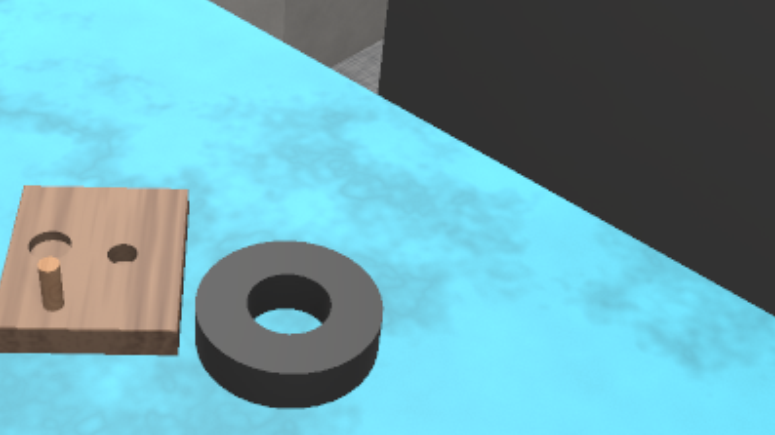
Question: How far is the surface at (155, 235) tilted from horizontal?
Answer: about 0 degrees

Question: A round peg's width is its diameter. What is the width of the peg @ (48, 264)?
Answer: about 8 millimetres

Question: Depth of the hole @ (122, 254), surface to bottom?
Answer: about 9 millimetres

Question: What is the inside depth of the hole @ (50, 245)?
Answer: about 5 millimetres

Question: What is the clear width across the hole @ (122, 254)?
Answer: about 12 millimetres

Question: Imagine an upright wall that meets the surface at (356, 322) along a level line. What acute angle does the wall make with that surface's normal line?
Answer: about 0 degrees

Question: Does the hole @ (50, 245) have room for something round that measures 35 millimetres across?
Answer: no

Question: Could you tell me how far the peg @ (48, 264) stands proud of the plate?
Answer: about 21 millimetres

